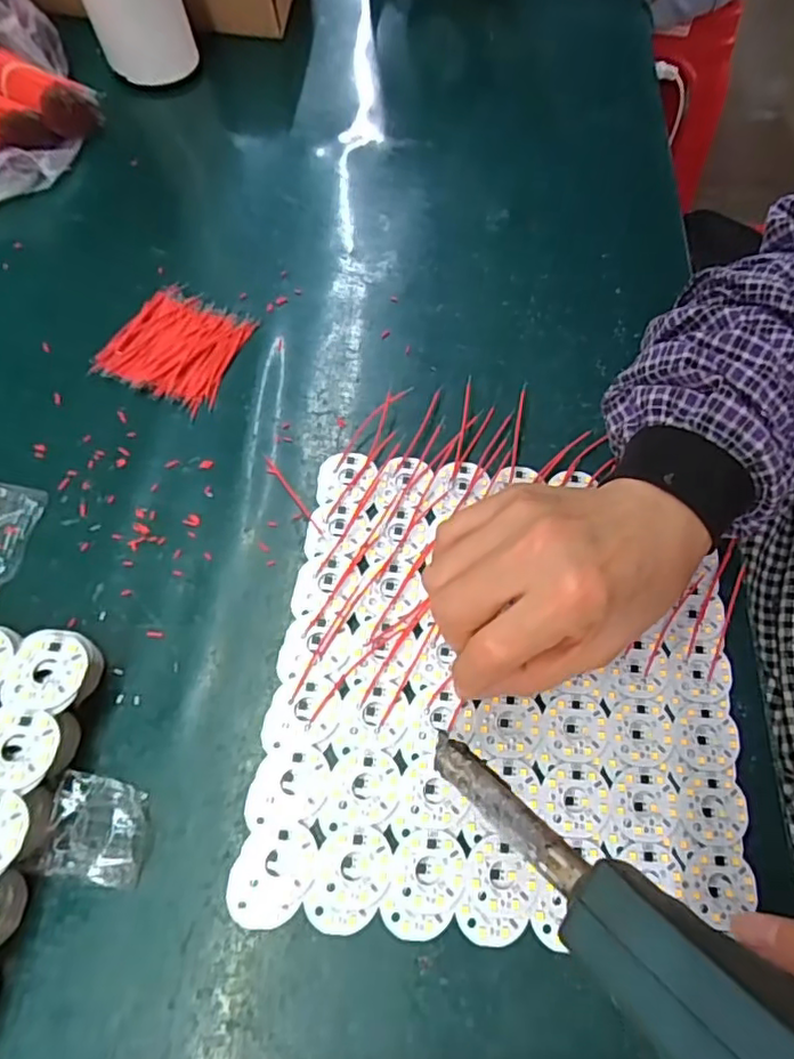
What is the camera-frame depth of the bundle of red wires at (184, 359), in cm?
37.5
